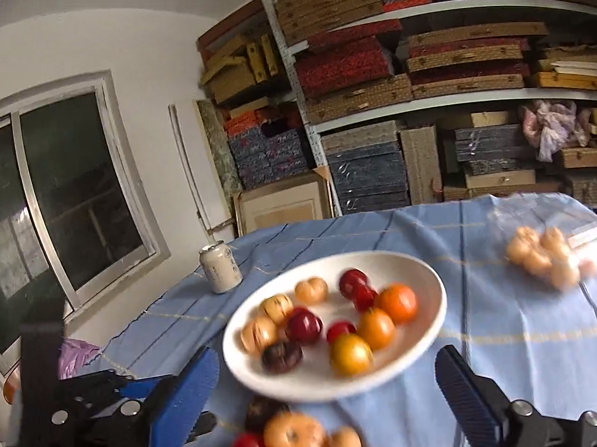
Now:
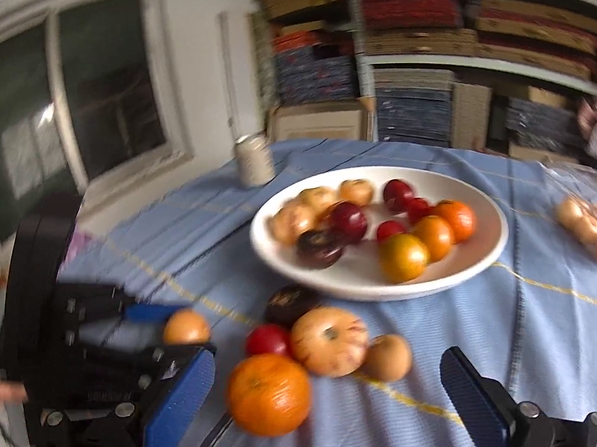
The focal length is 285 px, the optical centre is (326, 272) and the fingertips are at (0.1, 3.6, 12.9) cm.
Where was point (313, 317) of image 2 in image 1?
[278, 424]
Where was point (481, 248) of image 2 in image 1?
[424, 325]
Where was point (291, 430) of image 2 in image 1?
out of view
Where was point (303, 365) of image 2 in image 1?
out of view
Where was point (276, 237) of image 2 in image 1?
[245, 349]
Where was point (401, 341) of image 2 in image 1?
[352, 433]
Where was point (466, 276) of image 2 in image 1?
[412, 356]
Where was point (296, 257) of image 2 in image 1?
[263, 367]
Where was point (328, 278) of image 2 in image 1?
[290, 384]
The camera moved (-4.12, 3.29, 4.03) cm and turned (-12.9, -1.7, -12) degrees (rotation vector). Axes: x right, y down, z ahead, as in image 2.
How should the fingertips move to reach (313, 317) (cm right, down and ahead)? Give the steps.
Same point in image 1: (278, 424)
Lens distortion: too large to triangulate
Depth by eye ~ 17.1 cm
Right of the camera = (x - centre x) * depth / focal length = (313 - 326) * 17.1 / 285 = -0.8 cm
Down from the camera = (y - centre y) * depth / focal length = (317 - 272) * 17.1 / 285 = 2.7 cm
Offset = (right, down, depth) - fingertips = (-0.8, 2.7, 17.1) - (0.1, 3.6, 12.9) = (-0.9, -0.9, 4.2) cm
If I closed now, would that point be between the fingertips? no
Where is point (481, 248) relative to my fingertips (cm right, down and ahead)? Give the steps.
Same point in image 1: (424, 325)
Lens distortion: too large to triangulate
Depth by eye ~ 22.1 cm
Right of the camera ~ 13.5 cm
Down from the camera ~ -2.0 cm
Offset = (right, down, depth) - fingertips = (13.5, -2.0, 22.1) - (0.1, 3.6, 12.9) = (13.4, -5.6, 9.2) cm
If I closed now, would that point be between the fingertips? no
